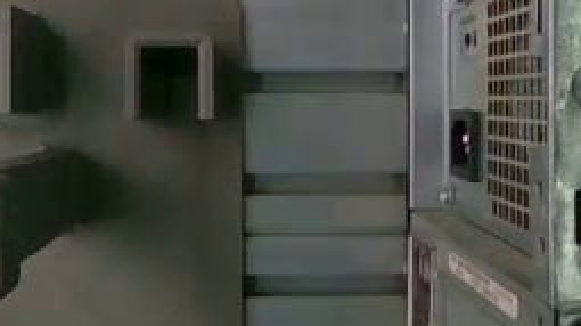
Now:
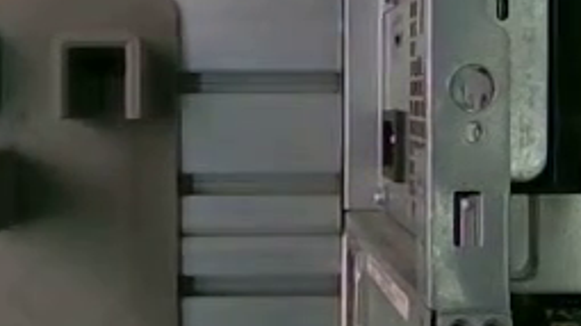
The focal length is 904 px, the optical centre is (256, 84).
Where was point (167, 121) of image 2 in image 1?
[233, 122]
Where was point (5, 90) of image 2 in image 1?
[70, 90]
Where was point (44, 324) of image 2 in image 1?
[109, 324]
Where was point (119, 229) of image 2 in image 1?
[184, 228]
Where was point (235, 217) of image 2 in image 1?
[299, 217]
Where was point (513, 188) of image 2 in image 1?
out of view
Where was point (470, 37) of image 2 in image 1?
out of view
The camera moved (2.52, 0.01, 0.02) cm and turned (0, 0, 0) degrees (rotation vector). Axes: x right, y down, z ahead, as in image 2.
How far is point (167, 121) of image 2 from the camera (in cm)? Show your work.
Match in image 1: (233, 122)
Lens distortion: small
Corrected for the turn = (233, 122) rotated by (0, 0, 0) degrees = (233, 122)
Disparity in x = 233 − 167 = 66 px
Pixels from centre = 233 − 256 = -23 px
Depth = (focal length × move right − pixels from centre × move ahead) / disparity = (904 × 2.52 − (-23) × 0.02) / 66 = (2278.08 − (-0.46)) / 66 = 2278.54 / 66 = 34.5 cm
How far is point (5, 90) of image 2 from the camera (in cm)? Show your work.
Match in image 1: (70, 90)
Lens distortion: small
Corrected for the turn = (70, 90) rotated by (0, 0, 0) degrees = (70, 90)
Disparity in x = 70 − 5 = 65 px
Pixels from centre = 70 − 256 = -186 px
Depth = (focal length × move right − pixels from centre × move ahead) / disparity = (904 × 2.52 − (-186) × 0.02) / 65 = (2278.08 − (-3.72)) / 65 = 2281.8 / 65 = 35.1 cm
